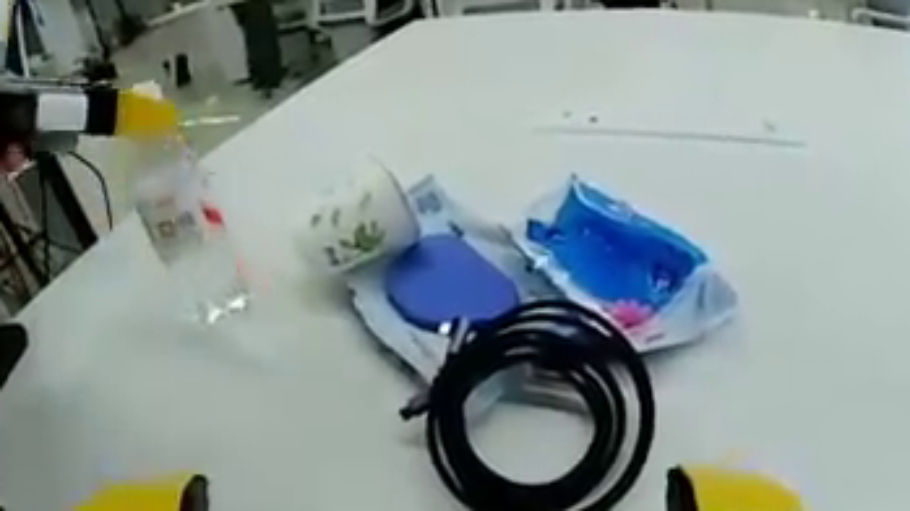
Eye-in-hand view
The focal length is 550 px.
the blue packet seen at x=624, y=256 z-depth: 33.9 cm.
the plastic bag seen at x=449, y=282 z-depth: 37.4 cm.
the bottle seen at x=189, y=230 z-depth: 34.3 cm.
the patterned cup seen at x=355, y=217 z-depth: 37.6 cm.
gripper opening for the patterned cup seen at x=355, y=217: 8.1 cm.
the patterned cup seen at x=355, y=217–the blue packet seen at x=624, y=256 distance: 18.1 cm.
